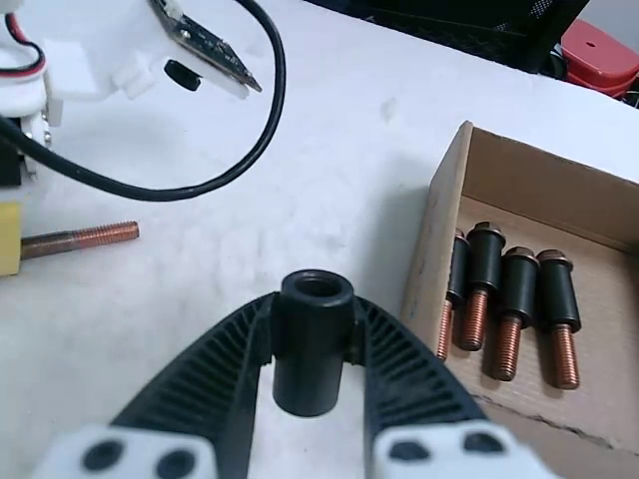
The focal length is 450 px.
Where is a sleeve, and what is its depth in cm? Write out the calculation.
Pixel: (313, 344)
Endpoints: (305, 416), (320, 270)
Apparent span = sqrt((320 - 305)^2 + (416 - 270)^2) = 147 px
Actual span ≈ 4.2 cm
Depth = focal length * actual span / apparent span = 450 * 4.2 / 147 = 12.9 cm
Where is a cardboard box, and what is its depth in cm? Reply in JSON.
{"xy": [436, 239], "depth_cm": 20.4}
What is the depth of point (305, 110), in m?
0.31
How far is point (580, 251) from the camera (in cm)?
27.6
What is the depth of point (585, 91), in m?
0.41
